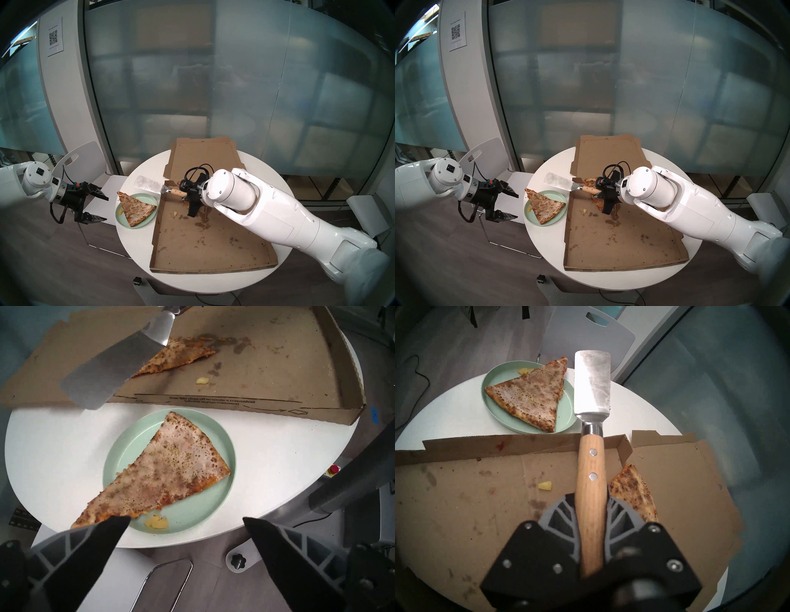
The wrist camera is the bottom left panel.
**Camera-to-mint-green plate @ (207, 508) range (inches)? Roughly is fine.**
9

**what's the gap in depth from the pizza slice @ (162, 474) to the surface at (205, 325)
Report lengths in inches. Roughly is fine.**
7

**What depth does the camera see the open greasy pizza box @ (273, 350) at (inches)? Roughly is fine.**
14

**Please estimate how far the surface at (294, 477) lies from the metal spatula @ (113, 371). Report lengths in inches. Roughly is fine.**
10

